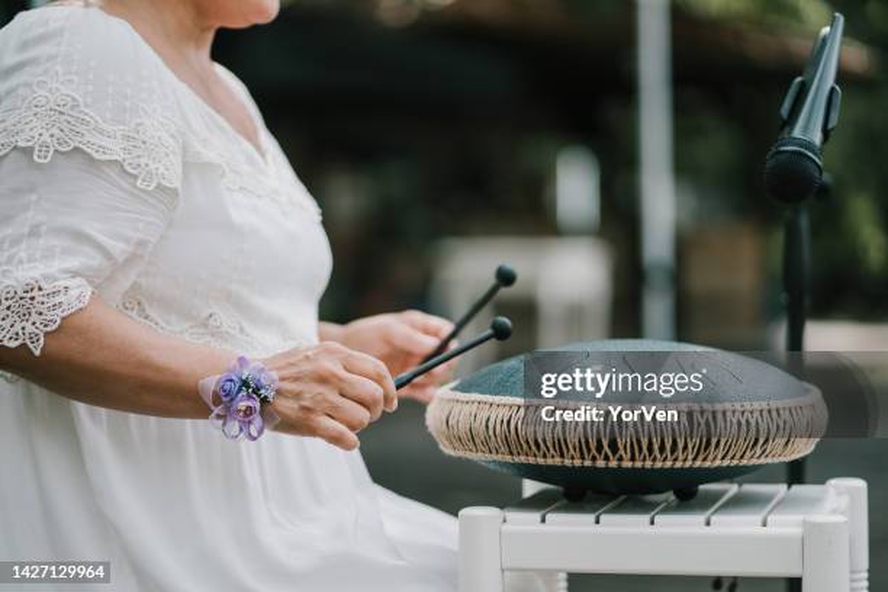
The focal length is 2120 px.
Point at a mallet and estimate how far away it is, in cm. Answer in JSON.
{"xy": [430, 364], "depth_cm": 173.2}
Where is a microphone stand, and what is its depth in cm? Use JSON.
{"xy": [797, 296], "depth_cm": 220.3}
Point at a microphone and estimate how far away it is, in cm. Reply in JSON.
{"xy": [807, 122], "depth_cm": 171.0}
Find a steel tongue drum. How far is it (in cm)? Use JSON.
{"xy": [627, 415], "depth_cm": 167.6}
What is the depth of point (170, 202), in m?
1.697
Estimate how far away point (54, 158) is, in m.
1.638
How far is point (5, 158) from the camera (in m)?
1.646
